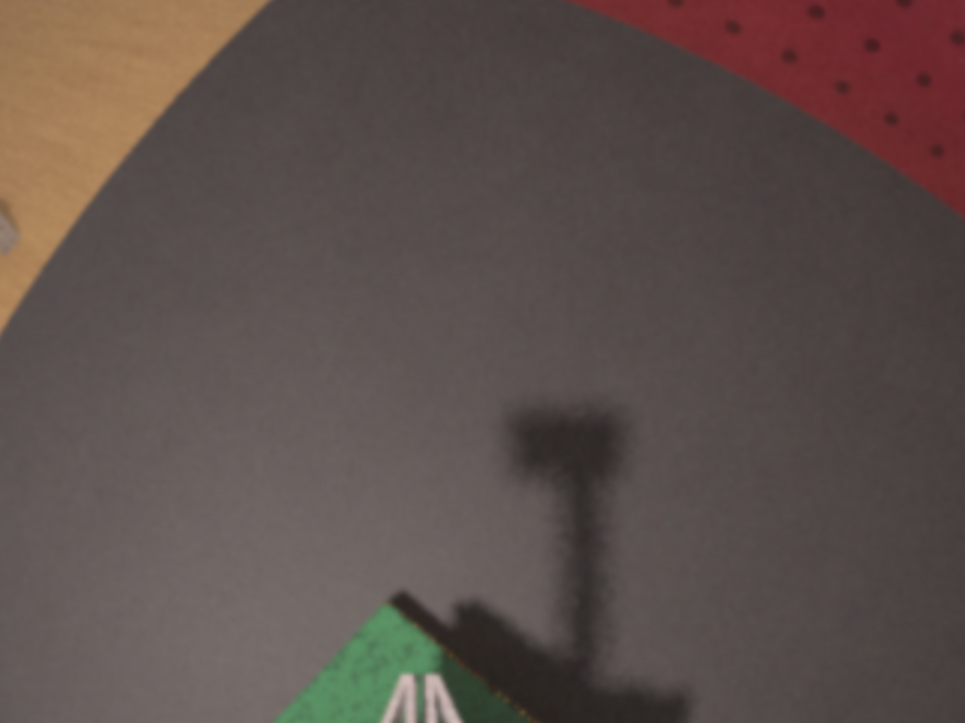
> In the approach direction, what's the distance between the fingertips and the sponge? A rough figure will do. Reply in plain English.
Looks like 5 centimetres.
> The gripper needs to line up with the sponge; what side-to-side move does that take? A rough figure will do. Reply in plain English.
2 centimetres to the left or so.
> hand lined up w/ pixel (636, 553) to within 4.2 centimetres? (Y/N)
N
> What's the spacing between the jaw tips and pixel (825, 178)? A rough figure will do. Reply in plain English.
Estimated at 37 centimetres.
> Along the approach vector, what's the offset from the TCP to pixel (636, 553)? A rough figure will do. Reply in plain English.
10 centimetres or so.
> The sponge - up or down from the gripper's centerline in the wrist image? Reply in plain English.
Go down to aim at the sponge.
